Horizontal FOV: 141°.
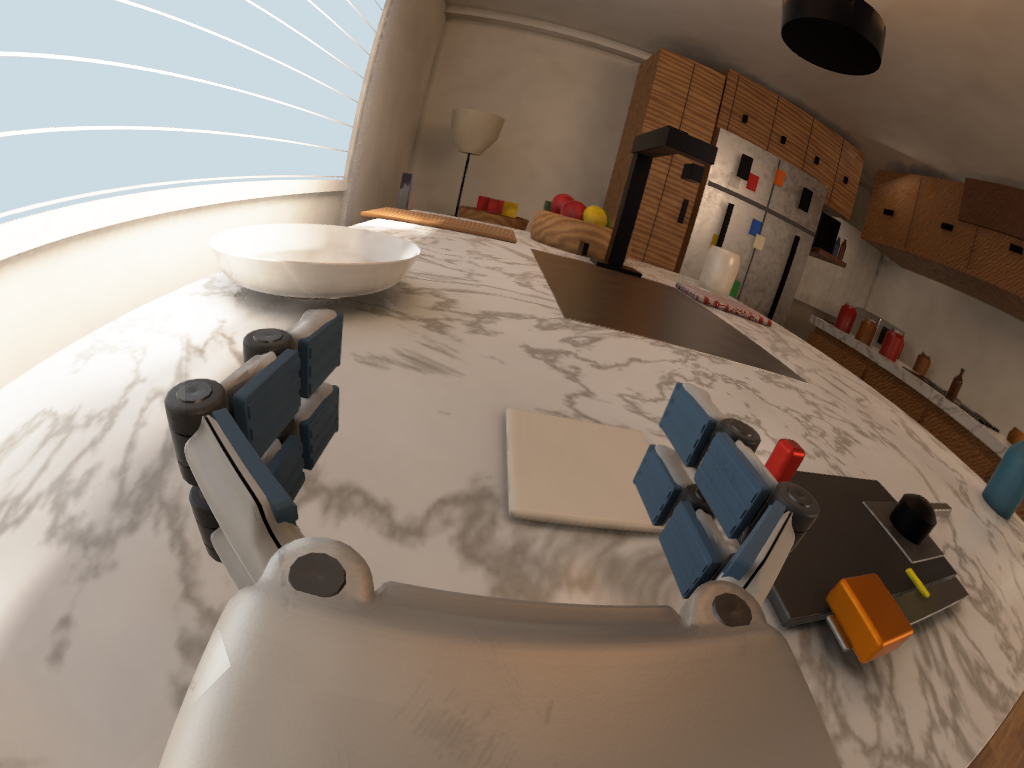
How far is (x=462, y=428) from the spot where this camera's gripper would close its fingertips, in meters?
0.18

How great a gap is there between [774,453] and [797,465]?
1.6 centimetres

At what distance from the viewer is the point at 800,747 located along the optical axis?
0.03 metres

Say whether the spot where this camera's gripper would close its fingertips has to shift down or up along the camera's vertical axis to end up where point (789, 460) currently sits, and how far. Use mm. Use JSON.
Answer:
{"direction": "down", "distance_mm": 35}

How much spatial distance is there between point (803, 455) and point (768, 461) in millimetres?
22

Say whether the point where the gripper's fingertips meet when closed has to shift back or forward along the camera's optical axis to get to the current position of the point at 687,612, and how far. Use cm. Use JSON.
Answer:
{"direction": "back", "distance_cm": 9.4}

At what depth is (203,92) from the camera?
68.8cm

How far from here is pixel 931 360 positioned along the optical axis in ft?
9.08

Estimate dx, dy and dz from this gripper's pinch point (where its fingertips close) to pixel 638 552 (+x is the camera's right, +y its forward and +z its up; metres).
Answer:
(0.083, 0.093, -0.099)

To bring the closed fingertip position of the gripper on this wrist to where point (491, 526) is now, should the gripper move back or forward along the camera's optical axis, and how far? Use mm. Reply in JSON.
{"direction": "forward", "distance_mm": 90}

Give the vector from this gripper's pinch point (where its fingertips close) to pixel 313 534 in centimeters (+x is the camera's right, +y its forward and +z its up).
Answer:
(-10.4, 4.8, -7.3)

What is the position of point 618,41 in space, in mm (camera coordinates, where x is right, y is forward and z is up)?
(931, 2693, 2994)

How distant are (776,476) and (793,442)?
2.2 centimetres

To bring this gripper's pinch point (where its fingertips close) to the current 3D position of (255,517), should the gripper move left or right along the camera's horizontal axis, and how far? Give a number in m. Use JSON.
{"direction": "left", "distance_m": 0.037}

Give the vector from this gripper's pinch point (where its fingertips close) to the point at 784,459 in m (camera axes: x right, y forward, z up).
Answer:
(0.156, 0.048, -0.034)

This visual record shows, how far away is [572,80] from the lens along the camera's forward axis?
3.00 meters

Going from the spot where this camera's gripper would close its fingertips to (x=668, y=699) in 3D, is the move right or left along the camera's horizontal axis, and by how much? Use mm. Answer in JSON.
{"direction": "right", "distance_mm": 22}

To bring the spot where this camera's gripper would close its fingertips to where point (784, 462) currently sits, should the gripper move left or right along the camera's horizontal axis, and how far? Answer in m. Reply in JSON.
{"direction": "right", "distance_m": 0.156}

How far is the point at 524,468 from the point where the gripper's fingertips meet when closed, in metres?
0.14

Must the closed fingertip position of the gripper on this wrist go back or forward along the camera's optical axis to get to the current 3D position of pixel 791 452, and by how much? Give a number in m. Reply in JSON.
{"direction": "forward", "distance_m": 0.045}
